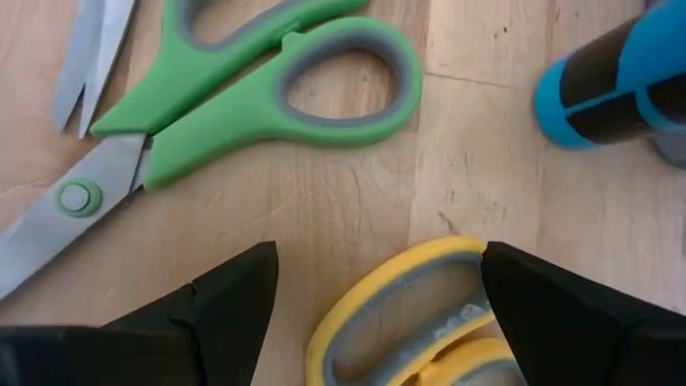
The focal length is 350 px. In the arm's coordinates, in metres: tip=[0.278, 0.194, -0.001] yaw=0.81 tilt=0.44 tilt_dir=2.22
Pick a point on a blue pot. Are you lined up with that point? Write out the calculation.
Blue pot: at (606, 87)
Where the gripper would land: (375, 253)
Gap right in the picture ≈ 0.059 m
Gap up in the picture ≈ 0.047 m
Picture right, in the arm's axes = (cos(yaw), sin(yaw)) = (cos(0.81), sin(0.81)) = (0.689, 0.724)
Picture up, in the arm's axes = (-sin(yaw), cos(yaw)) = (-0.724, 0.689)
Move = gap right × picture right + gap up × picture up = 0.059 × (0.689, 0.724) + 0.047 × (-0.724, 0.689) = (0.007, 0.075) m
New position = tip + move = (0.278, 0.194) + (0.007, 0.075) = (0.285, 0.269) m
Length of the move = √(0.007² + 0.075²) = 0.075 m
Lined up (within 0.02 m)? 0.075 ≥ 0.02, so no
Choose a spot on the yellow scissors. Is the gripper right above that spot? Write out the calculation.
Yellow scissors: at (403, 315)
Where the gripper would land: (375, 253)
Gap right in the picture ≈ 0.009 m
Gap up in the picture ≈ -0.021 m
Picture right, in the arm's axes = (cos(yaw), sin(yaw)) = (cos(0.81), sin(0.81)) = (0.689, 0.724)
Picture up, in the arm's axes = (-sin(yaw), cos(yaw)) = (-0.724, 0.689)
Move = gap right × picture right + gap up × picture up = 0.009 × (0.689, 0.724) + (-0.021) × (-0.724, 0.689) = (0.021, -0.008) m
New position = tip + move = (0.278, 0.194) + (0.021, -0.008) = (0.299, 0.186) m
Length of the move = √(0.021² + (-0.008)²) = 0.022 m
Lined up (within 0.02 m)? 0.022 ≥ 0.02, so no
